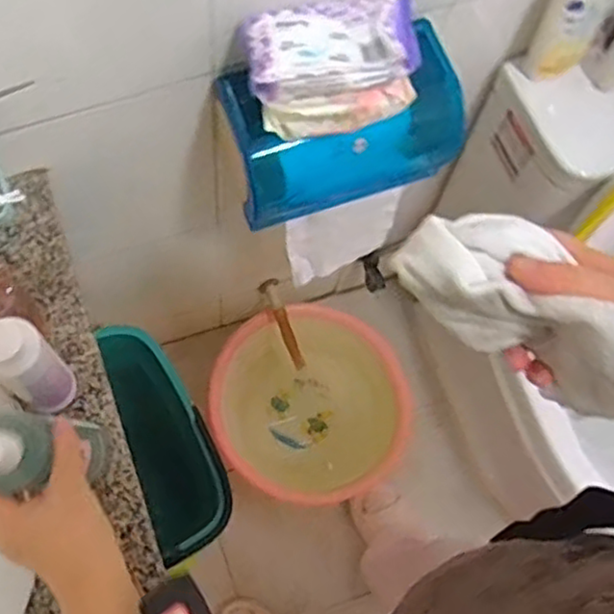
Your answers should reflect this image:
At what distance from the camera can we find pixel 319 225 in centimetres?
88.5

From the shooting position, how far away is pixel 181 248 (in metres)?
1.21

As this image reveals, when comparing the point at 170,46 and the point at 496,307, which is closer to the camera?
the point at 496,307

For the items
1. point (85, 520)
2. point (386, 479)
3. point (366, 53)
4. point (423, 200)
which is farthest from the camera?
point (386, 479)

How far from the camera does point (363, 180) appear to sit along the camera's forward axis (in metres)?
0.77

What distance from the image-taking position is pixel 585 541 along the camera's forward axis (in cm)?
44.9

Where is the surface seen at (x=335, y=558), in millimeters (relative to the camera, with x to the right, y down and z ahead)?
(53, 507, 1391)

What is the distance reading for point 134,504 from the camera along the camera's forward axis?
617 millimetres

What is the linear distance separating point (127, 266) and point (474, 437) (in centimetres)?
78.8

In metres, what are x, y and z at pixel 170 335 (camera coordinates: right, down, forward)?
(-0.257, 0.055, 1.282)

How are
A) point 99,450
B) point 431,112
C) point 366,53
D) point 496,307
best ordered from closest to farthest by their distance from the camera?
point 496,307 → point 99,450 → point 366,53 → point 431,112

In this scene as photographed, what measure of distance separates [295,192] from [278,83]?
0.489 feet

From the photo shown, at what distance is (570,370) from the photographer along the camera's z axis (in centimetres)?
44.2

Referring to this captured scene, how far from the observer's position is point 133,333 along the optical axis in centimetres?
102.3

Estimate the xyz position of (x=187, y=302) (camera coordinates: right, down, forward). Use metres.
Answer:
(-0.224, -0.006, 1.272)

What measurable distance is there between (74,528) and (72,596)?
0.138 feet

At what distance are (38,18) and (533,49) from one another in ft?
1.81

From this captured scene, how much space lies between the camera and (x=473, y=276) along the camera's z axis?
402 mm

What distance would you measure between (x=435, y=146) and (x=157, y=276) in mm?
616

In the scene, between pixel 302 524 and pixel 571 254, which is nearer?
pixel 571 254

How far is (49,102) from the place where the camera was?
2.047ft

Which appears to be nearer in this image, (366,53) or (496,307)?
(496,307)

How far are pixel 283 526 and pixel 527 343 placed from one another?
1059mm
